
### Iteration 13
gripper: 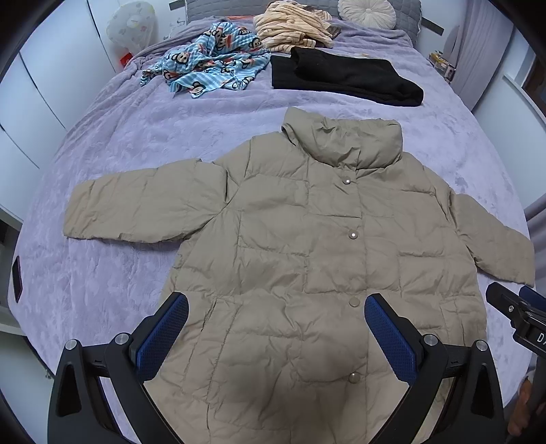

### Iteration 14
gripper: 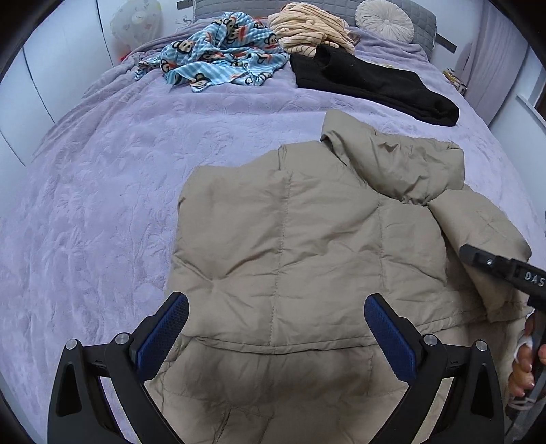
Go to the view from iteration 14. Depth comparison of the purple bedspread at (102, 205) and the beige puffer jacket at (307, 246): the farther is the purple bedspread.

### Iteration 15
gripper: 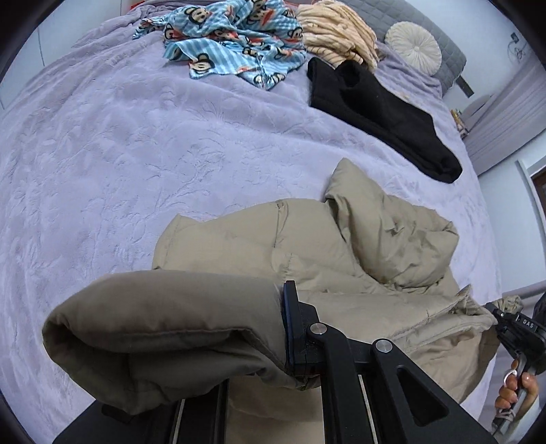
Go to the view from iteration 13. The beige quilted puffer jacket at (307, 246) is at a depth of 30.0 centimetres.
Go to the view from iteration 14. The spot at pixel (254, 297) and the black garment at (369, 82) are 53.4 centimetres apart.
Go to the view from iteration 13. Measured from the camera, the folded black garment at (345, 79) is 48.9 centimetres away.
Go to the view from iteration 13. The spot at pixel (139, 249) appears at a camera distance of 32.6 centimetres.
